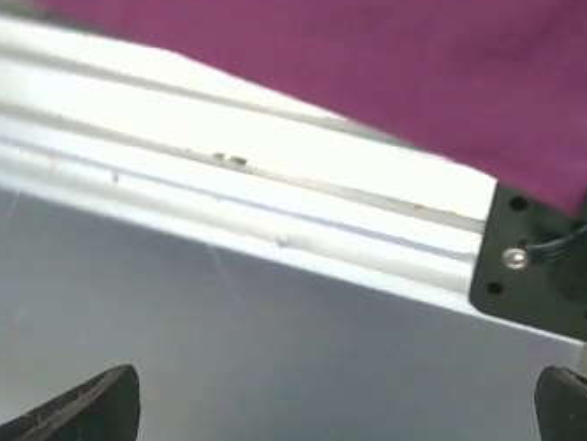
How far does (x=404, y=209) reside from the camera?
27.9cm

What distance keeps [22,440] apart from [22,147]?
26.9 centimetres

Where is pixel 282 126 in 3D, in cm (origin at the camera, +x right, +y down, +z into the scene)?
(-0.4, -3.7, 28.2)

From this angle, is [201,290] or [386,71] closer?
[386,71]

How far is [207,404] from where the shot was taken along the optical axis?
1.305 ft

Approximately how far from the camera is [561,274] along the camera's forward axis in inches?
10.26

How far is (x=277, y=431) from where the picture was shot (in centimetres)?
38.7

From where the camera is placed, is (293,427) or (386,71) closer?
(386,71)

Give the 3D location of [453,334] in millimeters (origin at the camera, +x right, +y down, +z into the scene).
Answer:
(71, 50, 302)

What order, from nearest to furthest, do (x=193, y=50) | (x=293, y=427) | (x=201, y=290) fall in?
(x=193, y=50) → (x=201, y=290) → (x=293, y=427)

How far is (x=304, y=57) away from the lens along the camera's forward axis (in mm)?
260

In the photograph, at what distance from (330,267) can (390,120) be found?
7.9cm

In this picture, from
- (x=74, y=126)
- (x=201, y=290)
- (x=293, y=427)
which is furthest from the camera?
(x=293, y=427)

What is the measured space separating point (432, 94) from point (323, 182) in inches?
2.43

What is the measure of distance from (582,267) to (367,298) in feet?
0.313

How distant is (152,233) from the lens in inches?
13.43

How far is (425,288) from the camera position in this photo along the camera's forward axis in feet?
0.967

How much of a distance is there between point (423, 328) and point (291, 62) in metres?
0.129

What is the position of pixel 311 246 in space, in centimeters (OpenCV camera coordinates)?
(0.8, 1.2, 30.7)

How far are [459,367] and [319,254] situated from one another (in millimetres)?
83

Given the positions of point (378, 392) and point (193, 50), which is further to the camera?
point (378, 392)

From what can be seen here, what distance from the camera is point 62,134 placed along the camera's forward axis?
0.330 metres

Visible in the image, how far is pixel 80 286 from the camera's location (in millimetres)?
384
